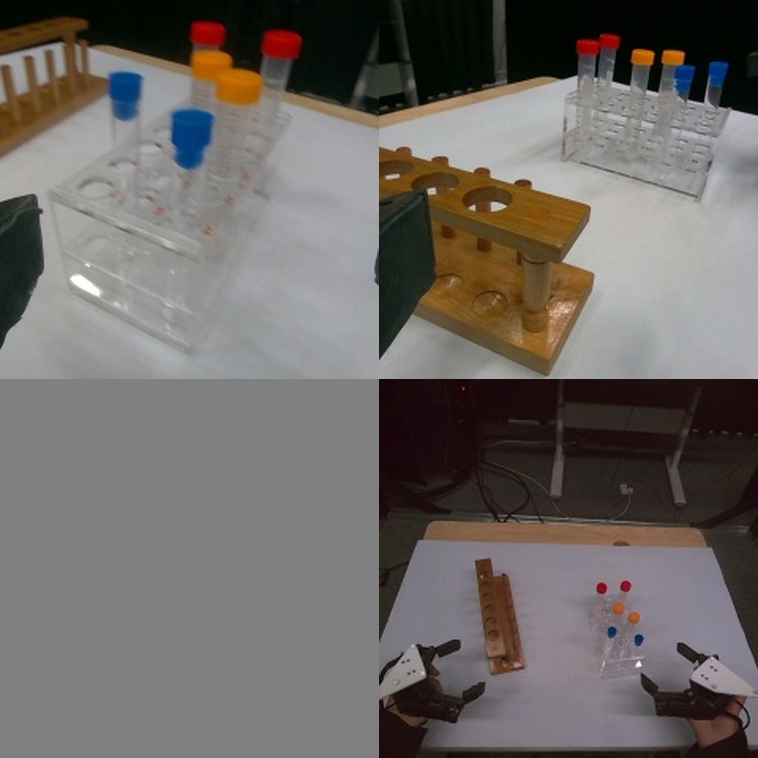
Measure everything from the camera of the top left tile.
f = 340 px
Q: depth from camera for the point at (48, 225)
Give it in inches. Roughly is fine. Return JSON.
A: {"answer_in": 10}
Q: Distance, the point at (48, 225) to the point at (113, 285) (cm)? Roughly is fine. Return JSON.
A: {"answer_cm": 9}
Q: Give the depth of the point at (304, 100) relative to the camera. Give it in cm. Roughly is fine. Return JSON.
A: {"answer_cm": 53}
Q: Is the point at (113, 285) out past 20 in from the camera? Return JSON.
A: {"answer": false}
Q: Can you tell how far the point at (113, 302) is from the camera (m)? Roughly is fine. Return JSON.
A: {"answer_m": 0.18}
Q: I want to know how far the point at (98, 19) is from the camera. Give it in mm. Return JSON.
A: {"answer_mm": 1447}
